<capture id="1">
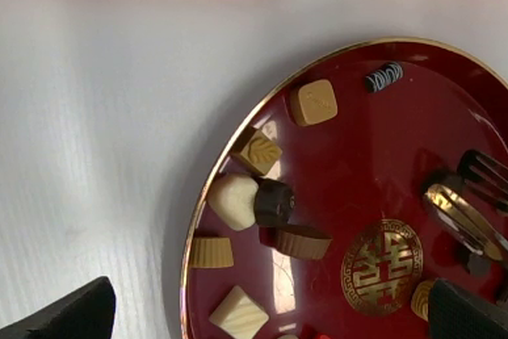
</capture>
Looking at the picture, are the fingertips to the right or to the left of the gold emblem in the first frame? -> left
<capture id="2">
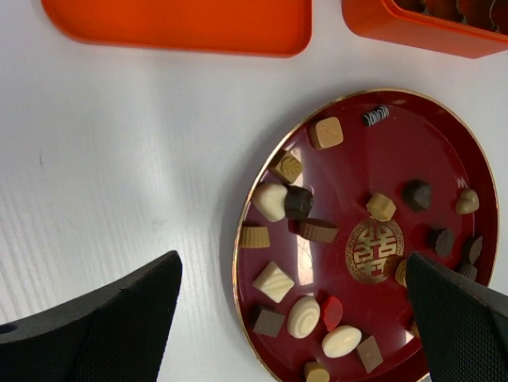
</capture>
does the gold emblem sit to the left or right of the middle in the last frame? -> right
